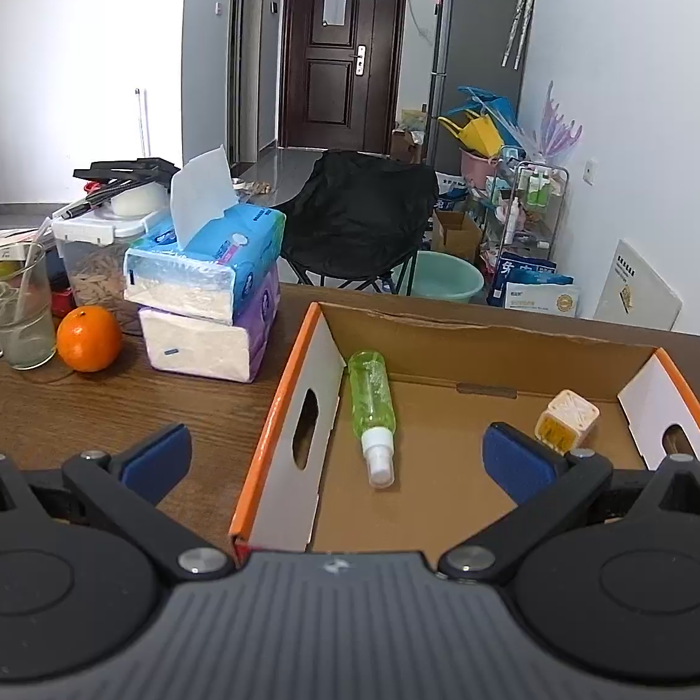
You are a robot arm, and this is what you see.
The spray bottle located at 372,404 is how far from the camera, in cm? Reply in plain English.
Maybe 34.0 centimetres.
To grasp the spray bottle located at 372,404, what opening width is needed, in cm? Reply in plain English.
3.2 centimetres wide.
